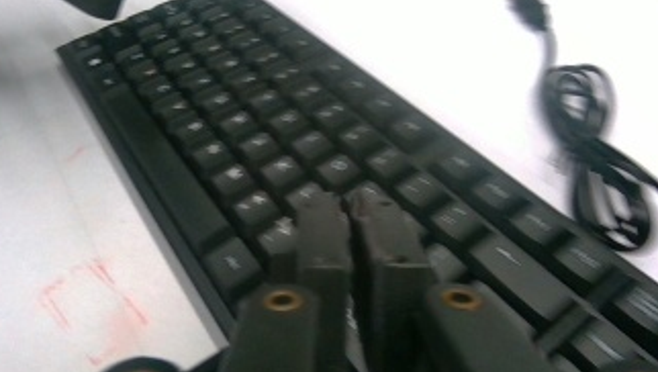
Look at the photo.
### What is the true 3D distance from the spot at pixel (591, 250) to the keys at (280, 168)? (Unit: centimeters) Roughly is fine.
12 centimetres

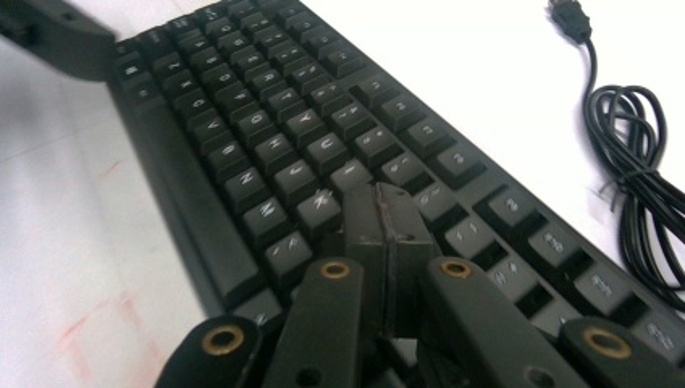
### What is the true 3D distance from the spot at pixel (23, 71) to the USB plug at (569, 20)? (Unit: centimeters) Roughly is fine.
35 centimetres

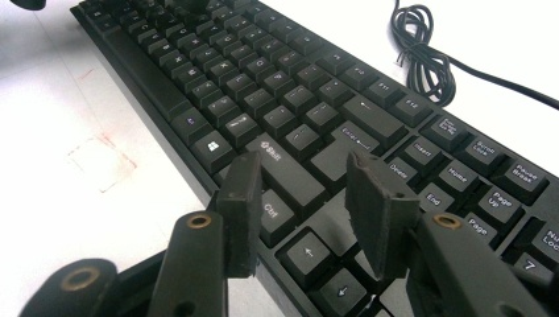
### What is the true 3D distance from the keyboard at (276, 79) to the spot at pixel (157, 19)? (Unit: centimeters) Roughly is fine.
12 centimetres

